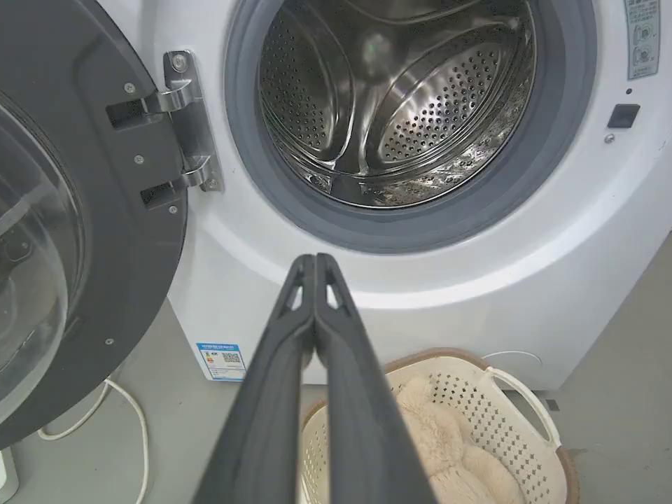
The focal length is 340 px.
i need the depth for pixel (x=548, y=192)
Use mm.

Roughly 370 millimeters from the viewpoint.

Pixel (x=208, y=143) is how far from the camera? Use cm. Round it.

35 centimeters or so.

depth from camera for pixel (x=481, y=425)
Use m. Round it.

The depth is 0.52 meters.

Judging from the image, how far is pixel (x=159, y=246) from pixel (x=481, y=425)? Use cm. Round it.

That's roughly 51 centimeters.

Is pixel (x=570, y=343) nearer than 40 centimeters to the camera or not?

nope

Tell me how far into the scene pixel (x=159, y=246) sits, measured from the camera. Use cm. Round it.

Approximately 33 centimeters.

